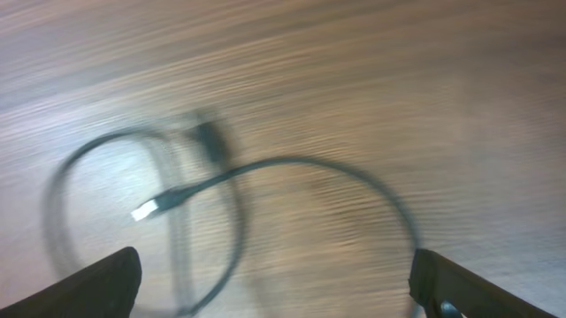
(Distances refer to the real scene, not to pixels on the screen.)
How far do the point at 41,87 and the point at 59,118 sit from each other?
0.088ft

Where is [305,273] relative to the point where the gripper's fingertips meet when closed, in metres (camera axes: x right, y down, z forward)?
(0.017, 0.041, 0.092)

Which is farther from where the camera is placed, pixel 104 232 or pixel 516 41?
pixel 104 232

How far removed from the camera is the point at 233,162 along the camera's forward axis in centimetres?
19.1

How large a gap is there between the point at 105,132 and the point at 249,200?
114 millimetres

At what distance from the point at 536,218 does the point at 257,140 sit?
0.174 metres

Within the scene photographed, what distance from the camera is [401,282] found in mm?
180

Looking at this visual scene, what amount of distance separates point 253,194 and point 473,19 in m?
0.171

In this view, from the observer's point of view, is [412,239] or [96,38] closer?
[412,239]

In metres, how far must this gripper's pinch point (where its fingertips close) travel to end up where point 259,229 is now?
0.097

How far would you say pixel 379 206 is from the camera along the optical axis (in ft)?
0.588

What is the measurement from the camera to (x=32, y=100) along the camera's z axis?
20.8cm

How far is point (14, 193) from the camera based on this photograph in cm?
21.3

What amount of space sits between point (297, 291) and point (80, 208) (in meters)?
0.166

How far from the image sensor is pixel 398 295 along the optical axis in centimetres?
18.0

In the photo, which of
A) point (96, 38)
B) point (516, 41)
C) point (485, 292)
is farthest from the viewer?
point (96, 38)

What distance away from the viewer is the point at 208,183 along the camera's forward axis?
193 mm

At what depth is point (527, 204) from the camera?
0.552 feet

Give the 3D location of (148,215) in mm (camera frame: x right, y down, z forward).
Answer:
(-92, 40, 200)

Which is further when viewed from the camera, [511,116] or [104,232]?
[104,232]

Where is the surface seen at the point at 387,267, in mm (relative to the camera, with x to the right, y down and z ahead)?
(68, 69, 180)

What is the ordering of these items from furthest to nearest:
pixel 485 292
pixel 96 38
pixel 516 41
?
pixel 96 38 > pixel 516 41 > pixel 485 292

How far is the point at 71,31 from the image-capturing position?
20.2 cm

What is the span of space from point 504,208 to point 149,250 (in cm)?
23.1

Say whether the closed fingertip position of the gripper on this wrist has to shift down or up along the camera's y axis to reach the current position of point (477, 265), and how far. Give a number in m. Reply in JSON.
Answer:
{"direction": "down", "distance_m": 0.031}

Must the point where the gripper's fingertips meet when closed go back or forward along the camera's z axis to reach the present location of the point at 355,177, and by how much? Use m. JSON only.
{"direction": "forward", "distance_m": 0.086}

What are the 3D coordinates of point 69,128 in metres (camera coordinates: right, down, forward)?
(-0.152, -0.021, 0.205)
